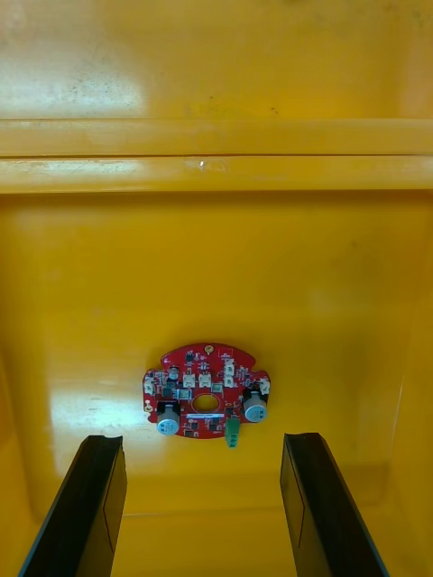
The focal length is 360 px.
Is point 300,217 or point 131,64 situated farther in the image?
point 300,217

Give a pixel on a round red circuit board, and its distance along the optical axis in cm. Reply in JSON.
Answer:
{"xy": [207, 402], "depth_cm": 26.4}

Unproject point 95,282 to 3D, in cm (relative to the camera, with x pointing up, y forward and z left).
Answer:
(-0.2, 23.8, 7.6)

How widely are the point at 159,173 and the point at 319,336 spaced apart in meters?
0.169

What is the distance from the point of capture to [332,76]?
20.9cm

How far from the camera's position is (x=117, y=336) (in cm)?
25.1

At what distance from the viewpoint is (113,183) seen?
16.1 cm

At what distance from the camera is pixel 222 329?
25.3 cm

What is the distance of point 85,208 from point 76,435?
175 millimetres

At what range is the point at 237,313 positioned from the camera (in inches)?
9.83

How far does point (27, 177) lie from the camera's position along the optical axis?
0.517 feet

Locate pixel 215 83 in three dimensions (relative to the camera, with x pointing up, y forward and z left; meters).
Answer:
(0.116, 0.208, -0.004)

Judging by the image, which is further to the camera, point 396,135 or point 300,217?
point 300,217

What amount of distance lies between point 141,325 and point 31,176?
0.409 ft

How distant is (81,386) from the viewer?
0.857ft

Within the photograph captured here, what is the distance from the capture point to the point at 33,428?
0.889 ft

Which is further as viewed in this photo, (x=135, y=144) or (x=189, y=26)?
(x=189, y=26)

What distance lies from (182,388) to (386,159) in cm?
19.1
